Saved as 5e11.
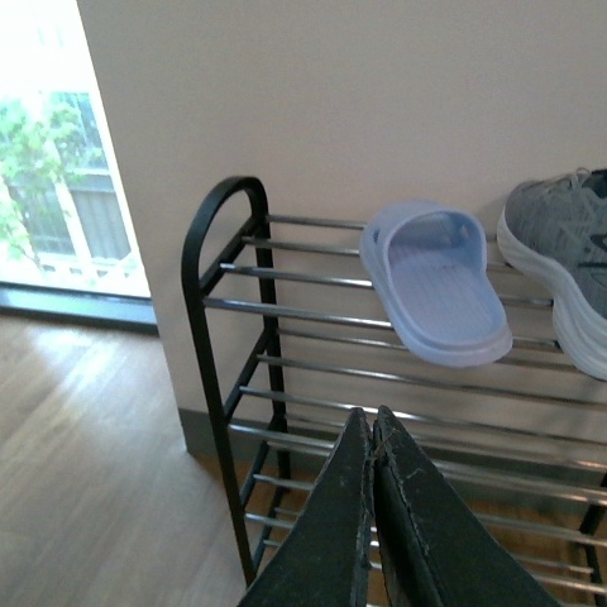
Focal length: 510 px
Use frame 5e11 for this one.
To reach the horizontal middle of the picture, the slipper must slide left.
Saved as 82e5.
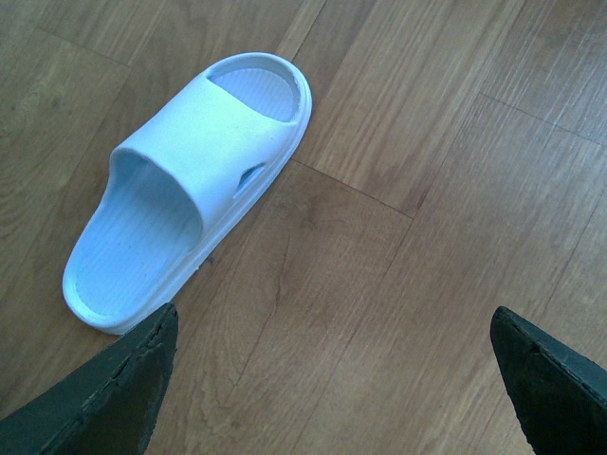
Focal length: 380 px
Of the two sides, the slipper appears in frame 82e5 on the left.
